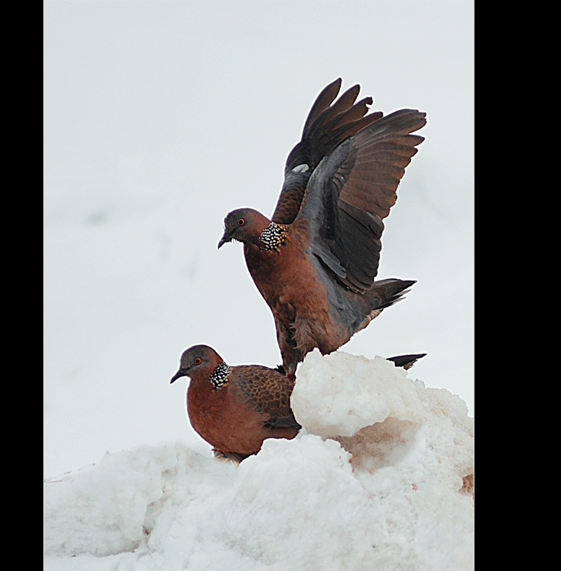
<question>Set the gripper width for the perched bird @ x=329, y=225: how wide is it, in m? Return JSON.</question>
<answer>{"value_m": 0.21}</answer>
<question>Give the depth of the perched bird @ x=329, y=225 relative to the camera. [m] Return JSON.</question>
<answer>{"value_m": 1.25}</answer>
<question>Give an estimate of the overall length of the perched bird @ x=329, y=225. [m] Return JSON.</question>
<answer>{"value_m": 0.31}</answer>
